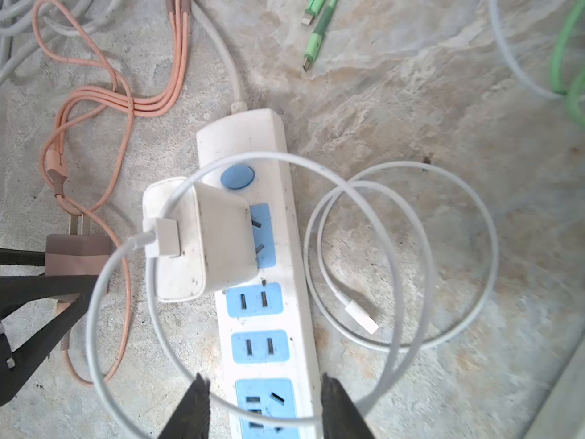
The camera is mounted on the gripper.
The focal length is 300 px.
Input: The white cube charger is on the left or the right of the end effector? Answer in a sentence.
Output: Pretty sure it's left.
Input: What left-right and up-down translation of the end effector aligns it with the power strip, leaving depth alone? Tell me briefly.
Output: Approximately 1 centimetre left and 5 centimetres up.
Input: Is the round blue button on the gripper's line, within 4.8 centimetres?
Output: yep
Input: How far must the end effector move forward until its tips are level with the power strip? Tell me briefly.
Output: 12 centimetres from the fingertips.
